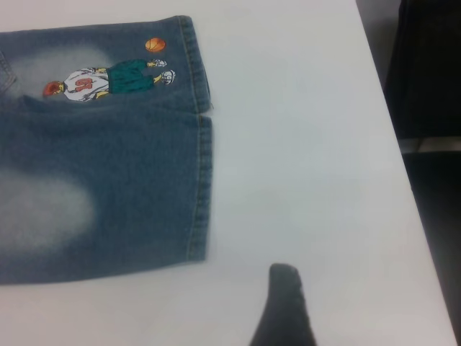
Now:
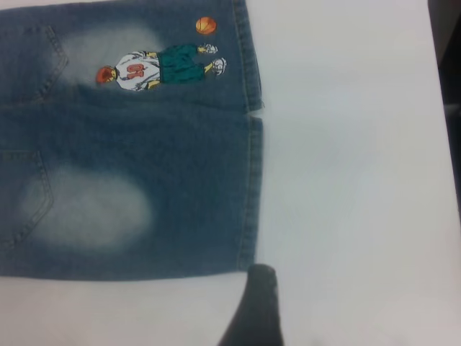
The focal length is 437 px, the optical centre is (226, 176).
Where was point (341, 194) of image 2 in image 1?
[294, 181]
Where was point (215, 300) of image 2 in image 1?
[164, 294]
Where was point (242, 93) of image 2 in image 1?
[191, 97]
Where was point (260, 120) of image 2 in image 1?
[209, 118]
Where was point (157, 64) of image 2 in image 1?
[106, 78]
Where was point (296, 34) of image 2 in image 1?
[241, 49]
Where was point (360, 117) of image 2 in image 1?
[307, 113]
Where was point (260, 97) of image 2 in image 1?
[209, 99]
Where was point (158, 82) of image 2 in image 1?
[106, 92]
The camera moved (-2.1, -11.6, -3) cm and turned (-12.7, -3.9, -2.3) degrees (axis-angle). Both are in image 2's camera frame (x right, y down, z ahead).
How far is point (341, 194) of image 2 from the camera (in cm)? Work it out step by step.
In image 1: (294, 181)
Lens distortion: small
With the camera's turn undone = (294, 181) rotated by (12.7, 3.9, 2.3) degrees = (329, 86)
Parallax in y = 86 - 194 = -108 px
Pixels from centre = 86 - 176 = -90 px
Depth = (focal length * move down - pixels from centre * move ahead) / parallax = (437 * (-11.6) - (-90) * (-3)) / (-108) = (-5069.2 - 270) / (-108) = -5339.2 / (-108) = 49.4 cm
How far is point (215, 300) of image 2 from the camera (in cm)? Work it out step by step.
In image 1: (164, 294)
Lens distortion: small
With the camera's turn undone = (164, 294) rotated by (12.7, 3.9, 2.3) degrees = (193, 192)
Parallax in y = 192 - 300 = -108 px
Pixels from centre = 192 - 176 = 16 px
Depth = (focal length * move down - pixels from centre * move ahead) / parallax = (437 * (-11.6) - 16 * (-3)) / (-108) = (-5069.2 - (-48)) / (-108) = -5021.2 / (-108) = 46.5 cm
